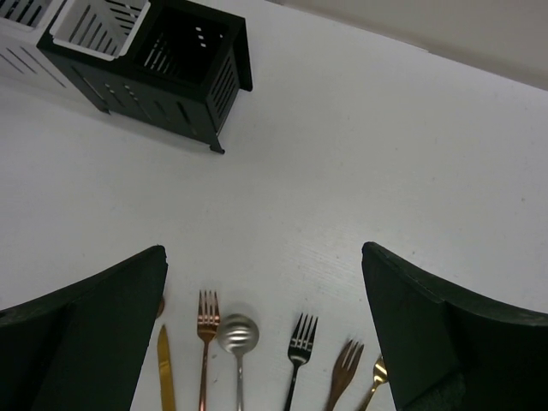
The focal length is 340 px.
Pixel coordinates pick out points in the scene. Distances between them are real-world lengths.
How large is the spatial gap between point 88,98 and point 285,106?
25.6 centimetres

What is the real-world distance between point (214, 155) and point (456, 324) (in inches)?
15.99

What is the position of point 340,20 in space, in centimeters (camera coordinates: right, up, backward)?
(9.7, 28.0, -50.2)

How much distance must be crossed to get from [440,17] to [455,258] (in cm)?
31.5

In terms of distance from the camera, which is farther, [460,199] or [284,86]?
[284,86]

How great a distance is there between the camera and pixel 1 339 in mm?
61

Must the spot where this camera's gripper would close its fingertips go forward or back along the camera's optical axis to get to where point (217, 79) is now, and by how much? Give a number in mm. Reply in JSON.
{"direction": "forward", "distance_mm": 186}

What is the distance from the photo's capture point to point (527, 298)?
1.331ft

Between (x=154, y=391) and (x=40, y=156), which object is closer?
(x=154, y=391)

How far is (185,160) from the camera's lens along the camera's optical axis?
44.6 cm

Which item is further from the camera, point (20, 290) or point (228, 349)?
point (20, 290)

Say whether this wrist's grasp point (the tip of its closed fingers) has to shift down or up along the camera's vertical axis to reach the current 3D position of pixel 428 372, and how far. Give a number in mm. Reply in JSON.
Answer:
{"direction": "down", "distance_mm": 23}

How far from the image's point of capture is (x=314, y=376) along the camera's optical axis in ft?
1.26

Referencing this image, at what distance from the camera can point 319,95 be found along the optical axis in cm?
47.0

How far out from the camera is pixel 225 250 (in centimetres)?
41.9

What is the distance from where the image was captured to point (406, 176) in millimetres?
442

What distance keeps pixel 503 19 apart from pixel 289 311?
1.455 ft

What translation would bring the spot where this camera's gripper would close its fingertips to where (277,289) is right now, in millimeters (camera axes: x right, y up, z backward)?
(8, -79, -259)

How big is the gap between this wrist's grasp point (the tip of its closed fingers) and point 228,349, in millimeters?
271

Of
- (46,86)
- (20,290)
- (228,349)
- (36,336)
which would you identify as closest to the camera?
(36,336)

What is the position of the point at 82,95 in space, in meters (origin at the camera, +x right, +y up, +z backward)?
(-0.251, 0.146, -0.435)

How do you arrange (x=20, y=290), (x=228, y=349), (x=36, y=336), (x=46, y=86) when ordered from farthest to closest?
(x=46, y=86) > (x=20, y=290) > (x=228, y=349) > (x=36, y=336)

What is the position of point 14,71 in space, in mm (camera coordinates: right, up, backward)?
(-341, 178, -437)

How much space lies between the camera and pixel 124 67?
1.087 ft

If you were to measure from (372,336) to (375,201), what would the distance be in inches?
6.44

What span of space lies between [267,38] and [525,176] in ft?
1.32

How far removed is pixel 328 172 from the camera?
1.453 ft
